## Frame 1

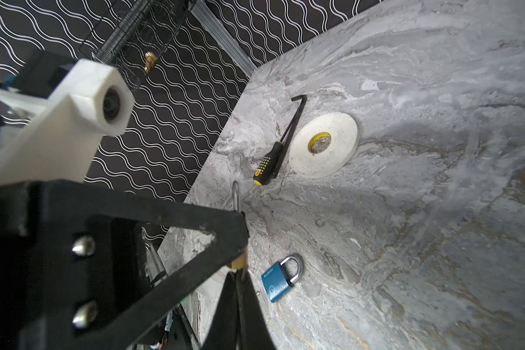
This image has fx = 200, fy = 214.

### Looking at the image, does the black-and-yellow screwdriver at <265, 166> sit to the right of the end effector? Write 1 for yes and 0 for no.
1

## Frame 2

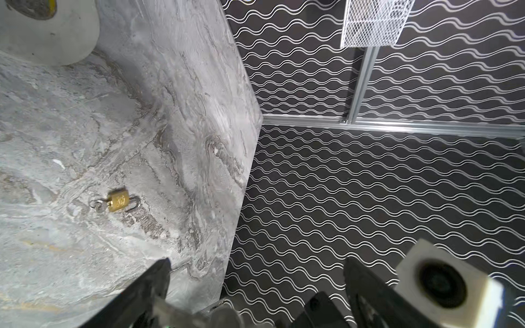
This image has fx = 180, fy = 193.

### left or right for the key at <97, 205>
left

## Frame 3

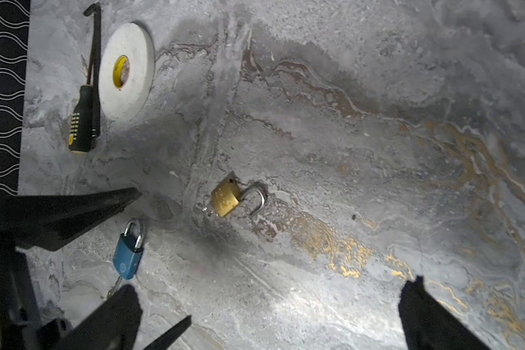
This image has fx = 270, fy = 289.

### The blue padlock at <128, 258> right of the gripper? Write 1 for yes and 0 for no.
0

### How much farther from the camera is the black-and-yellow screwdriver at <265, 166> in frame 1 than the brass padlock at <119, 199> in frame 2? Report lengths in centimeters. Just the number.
11.3

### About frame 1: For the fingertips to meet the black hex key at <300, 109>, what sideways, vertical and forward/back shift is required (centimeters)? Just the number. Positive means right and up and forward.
14.0, 0.7, 37.1

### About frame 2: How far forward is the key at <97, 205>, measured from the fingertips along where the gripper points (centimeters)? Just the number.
13.7

